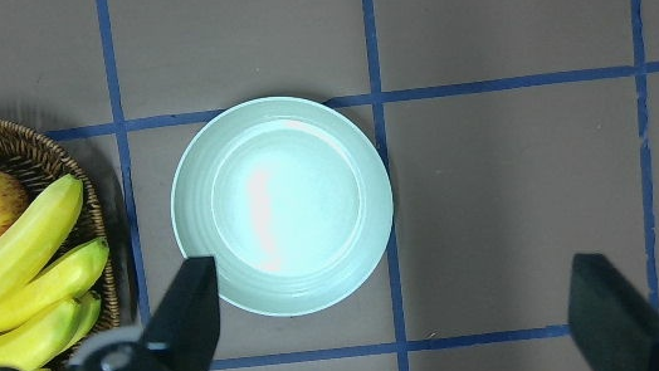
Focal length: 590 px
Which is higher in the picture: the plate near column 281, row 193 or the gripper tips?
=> the plate near column 281, row 193
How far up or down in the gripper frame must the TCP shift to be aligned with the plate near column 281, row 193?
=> down 3.9 inches
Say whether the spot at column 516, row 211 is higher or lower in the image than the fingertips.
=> higher
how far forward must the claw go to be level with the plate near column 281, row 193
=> 14.2 inches
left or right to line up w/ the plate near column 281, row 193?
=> left
